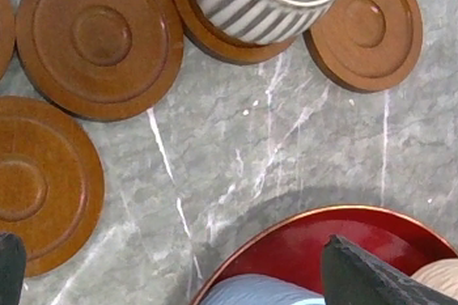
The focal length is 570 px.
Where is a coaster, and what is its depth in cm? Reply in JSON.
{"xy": [98, 22], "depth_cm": 36.6}
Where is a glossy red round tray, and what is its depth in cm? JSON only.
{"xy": [280, 253], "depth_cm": 40.4}
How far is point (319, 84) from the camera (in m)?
0.434
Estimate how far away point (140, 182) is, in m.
0.377
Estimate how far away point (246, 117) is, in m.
0.409
